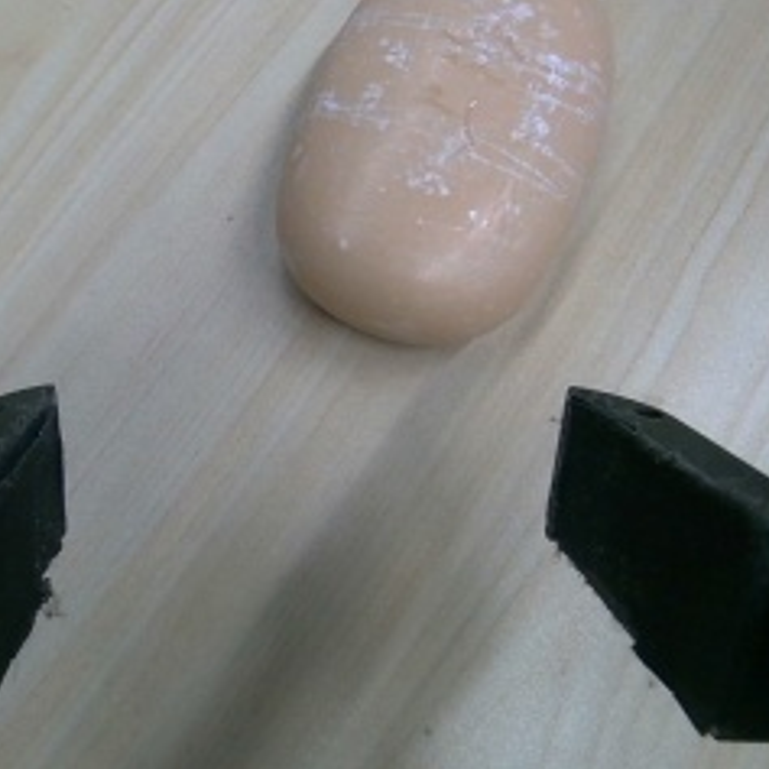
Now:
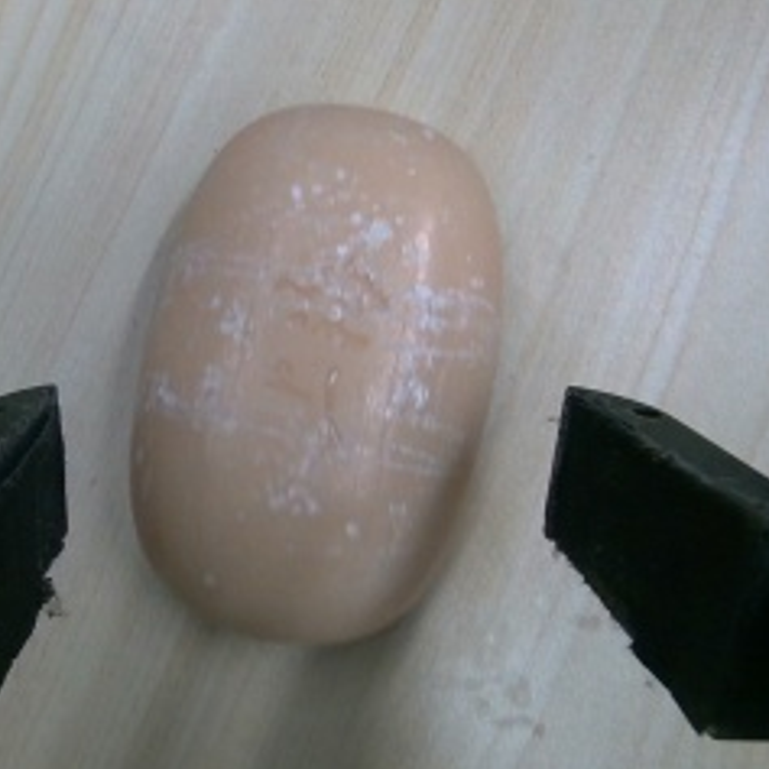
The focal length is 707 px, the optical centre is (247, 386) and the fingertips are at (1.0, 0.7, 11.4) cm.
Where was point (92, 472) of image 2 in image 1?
[228, 211]
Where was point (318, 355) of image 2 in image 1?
[463, 86]
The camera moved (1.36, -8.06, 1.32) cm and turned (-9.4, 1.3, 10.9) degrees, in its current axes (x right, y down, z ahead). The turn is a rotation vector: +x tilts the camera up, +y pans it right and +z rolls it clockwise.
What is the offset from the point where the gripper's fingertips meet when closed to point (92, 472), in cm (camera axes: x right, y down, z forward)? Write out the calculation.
Match in image 1: (228, 211)
Lens distortion: small
With the camera's turn undone = (228, 211) rotated by (9.4, -1.3, -10.9) degrees = (164, 91)
Parallax in y = 91 − 472 = -381 px
Pixels from centre = 91 − 386 = -295 px
Depth = (focal length × move down − pixels from centre × move ahead) / parallax = (707 × (-8.06) − (-295) × 1.32) / (-381) = (-5698.42 − (-389.4)) / (-381) = -5309.02 / (-381) = 13.9 cm
Right of the camera = (x − centre x) × depth / focal length = (92 − 247) × 13.9 / 707 = -3.0 cm
Down from the camera = (y − centre y) × depth / focal length = (472 − 386) × 13.9 / 707 = 1.7 cm
From the fingertips = (right, down, depth) − fingertips = (-3.0, 1.7, 13.9) − (1.0, 0.7, 11.4) = (-4.0, 1.0, 2.5) cm
Would the fingertips close on that exact spot? no
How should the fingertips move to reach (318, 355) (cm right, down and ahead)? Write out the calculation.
Match in image 1: (463, 86)
Lens distortion: small
With the camera's turn undone = (463, 86) rotated by (9.4, -1.3, -10.9) degrees = (388, -98)
Parallax in y = -98 − 355 = -453 px
Pixels from centre = -98 − 386 = -484 px
Depth = (focal length × move down − pixels from centre × move ahead) / parallax = (707 × (-8.06) − (-484) × 1.32) / (-453) = (-5698.42 − (-638.88)) / (-453) = -5059.54 / (-453) = 11.2 cm
Right of the camera = (x − centre x) × depth / focal length = (318 − 247) × 11.2 / 707 = 1.1 cm
Down from the camera = (y − centre y) × depth / focal length = (355 − 386) × 11.2 / 707 = -0.5 cm
From the fingertips = (right, down, depth) − fingertips = (1.1, -0.5, 11.2) − (1.0, 0.7, 11.4) = (0.1, -1.2, -0.2) cm
Would the fingertips close on that exact spot? maybe
